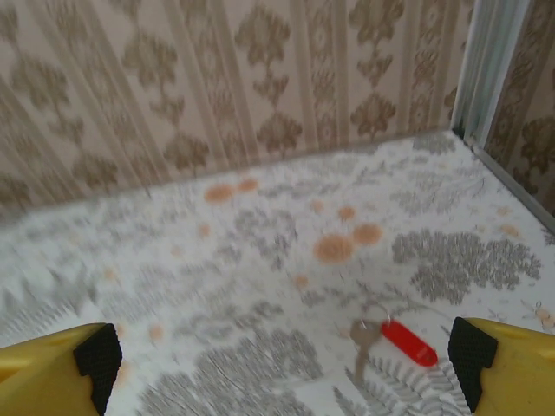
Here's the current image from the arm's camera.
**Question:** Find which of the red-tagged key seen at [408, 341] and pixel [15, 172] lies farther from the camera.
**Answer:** Pixel [15, 172].

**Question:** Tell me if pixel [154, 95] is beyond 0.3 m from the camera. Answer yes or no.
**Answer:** Yes.

